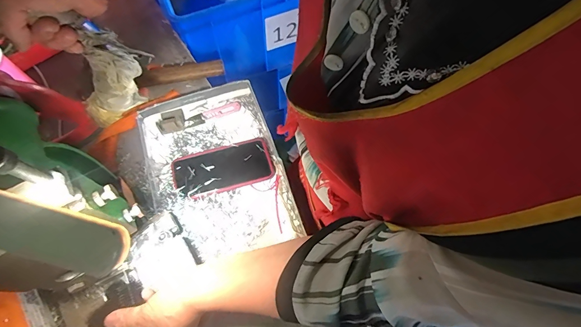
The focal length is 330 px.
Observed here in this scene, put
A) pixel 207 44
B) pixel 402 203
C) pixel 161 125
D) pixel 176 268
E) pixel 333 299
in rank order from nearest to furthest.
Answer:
1. pixel 402 203
2. pixel 333 299
3. pixel 176 268
4. pixel 161 125
5. pixel 207 44

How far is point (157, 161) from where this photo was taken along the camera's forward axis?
0.57 metres

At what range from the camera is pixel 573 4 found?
0.329ft

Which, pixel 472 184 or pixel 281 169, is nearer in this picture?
pixel 472 184

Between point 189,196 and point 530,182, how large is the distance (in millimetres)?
476

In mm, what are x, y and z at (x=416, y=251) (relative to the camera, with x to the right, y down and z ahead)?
(75, 52, 193)

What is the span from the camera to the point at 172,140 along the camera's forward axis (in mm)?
585

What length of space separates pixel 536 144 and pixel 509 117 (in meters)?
0.01

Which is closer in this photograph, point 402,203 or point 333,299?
point 402,203

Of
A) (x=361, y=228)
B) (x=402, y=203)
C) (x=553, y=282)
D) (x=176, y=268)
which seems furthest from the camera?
(x=176, y=268)

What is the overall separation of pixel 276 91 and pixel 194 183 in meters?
0.58

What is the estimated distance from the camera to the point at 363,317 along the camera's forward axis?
9.77 inches

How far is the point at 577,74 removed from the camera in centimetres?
10.4

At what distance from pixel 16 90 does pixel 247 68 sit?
1.743 feet

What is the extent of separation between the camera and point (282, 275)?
28.8cm

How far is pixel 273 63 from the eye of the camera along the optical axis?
0.86m

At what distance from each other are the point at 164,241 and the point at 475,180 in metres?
0.40

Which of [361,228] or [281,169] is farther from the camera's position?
[281,169]

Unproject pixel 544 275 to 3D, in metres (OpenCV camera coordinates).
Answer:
(0.094, 0.042, 0.121)

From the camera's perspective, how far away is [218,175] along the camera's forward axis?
0.54 meters

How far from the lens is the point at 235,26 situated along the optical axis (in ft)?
2.31

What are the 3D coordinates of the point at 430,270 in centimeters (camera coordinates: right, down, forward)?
(7.9, 6.0, 18.4)

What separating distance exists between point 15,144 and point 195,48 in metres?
0.44
